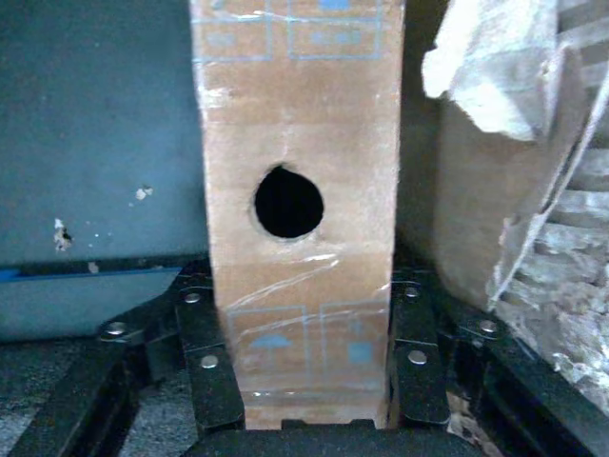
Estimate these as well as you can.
### Under 370 millimeters from the camera, the spot at pixel x=7, y=303? Return a boolean.
true

### Estimate how far from the lens the spot at pixel x=26, y=107 is. No need to be exact.
223 millimeters

### Along the viewing direction, how far away is the spot at pixel x=38, y=35? No need to be exact.
216 millimeters

### Say the depth of the spot at pixel x=88, y=268. No need to be exact.
242 millimeters

